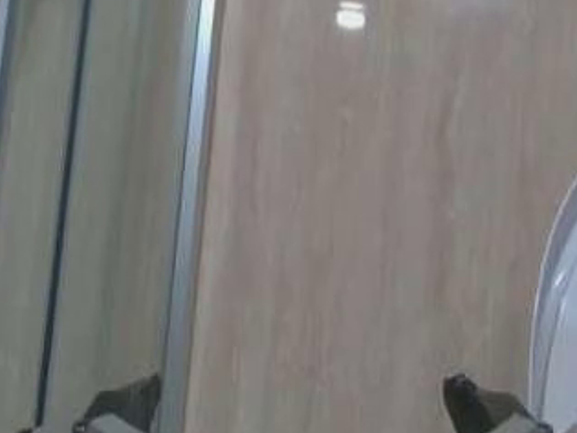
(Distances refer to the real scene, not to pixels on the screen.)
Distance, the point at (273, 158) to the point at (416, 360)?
0.304 m
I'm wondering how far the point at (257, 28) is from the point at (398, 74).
0.224 m
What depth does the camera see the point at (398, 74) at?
0.895 m
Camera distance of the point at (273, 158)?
0.898 m
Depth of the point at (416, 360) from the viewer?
0.839 m
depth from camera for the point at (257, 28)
0.921 m
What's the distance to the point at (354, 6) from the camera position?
0.909 m
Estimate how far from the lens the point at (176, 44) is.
0.848 m
